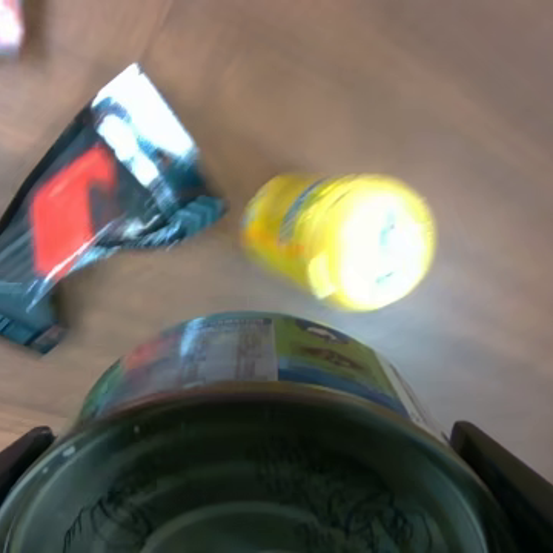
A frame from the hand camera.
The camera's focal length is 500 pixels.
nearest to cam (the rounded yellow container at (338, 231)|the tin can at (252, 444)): the tin can
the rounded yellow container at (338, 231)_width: 5.4 cm
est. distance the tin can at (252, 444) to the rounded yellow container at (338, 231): 14.3 cm
